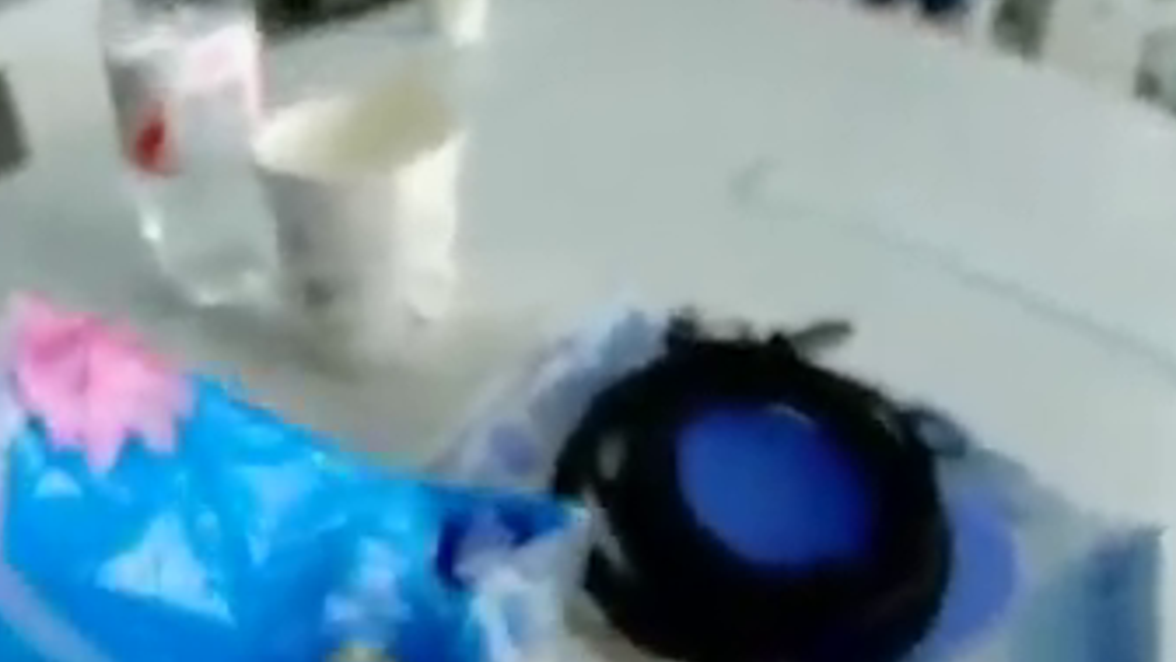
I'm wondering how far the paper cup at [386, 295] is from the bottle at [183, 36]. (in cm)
approx. 11.8 centimetres
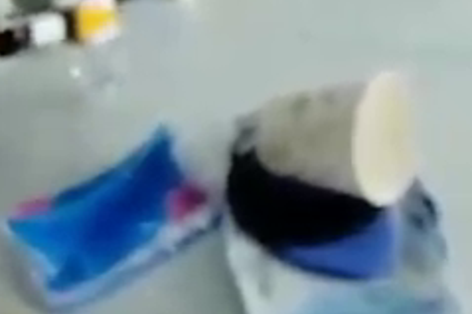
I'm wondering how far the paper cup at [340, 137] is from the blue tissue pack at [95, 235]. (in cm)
approx. 16.2 centimetres
